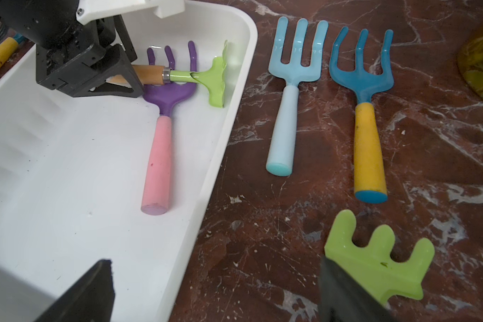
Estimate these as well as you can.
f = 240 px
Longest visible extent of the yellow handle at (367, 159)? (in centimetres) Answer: Around 10.1 cm long.
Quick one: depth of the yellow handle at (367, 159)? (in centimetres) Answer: Somewhere near 22.6 cm.
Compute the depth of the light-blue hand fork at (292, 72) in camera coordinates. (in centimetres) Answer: Maybe 30.3 cm.
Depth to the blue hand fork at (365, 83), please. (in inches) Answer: Around 11.2 in.
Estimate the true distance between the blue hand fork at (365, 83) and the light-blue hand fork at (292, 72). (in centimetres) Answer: Somewhere around 8.5 cm.
